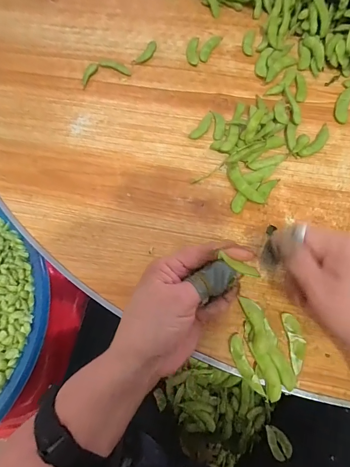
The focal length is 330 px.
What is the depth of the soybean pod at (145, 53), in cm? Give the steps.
Edge pixels: (154, 40), (135, 64)
Physical span ≈ 4.1 cm
Apparent span = √((154 - 135)² + (64 - 40)²) = 31 px
Distance from the camera = focal length × physical span / apparent span = 330 × 4.1 / 31 = 43.6 cm
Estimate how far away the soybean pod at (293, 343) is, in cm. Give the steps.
Edge pixels: (284, 312), (298, 376)
Physical span ≈ 6.0 cm
Apparent span = √((298 - 284)² + (376 - 312)²) = 66 px
Distance from the camera = focal length × physical span / apparent span = 330 × 6.0 / 66 = 30.0 cm
